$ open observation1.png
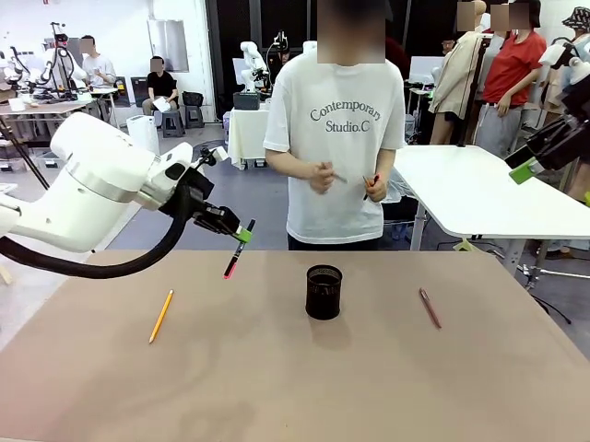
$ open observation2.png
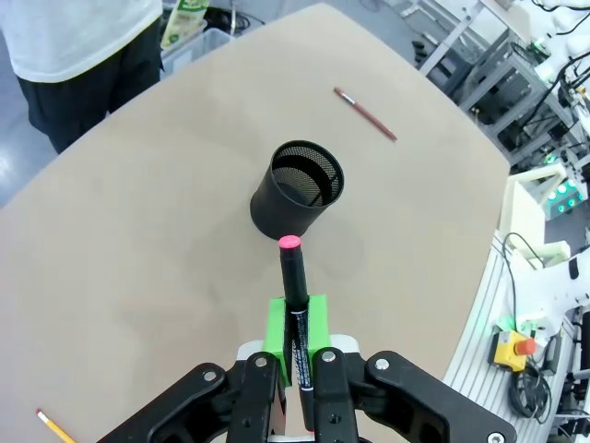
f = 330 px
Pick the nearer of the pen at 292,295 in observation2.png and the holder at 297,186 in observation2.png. The pen.
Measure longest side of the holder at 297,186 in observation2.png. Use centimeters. 12.3 cm.
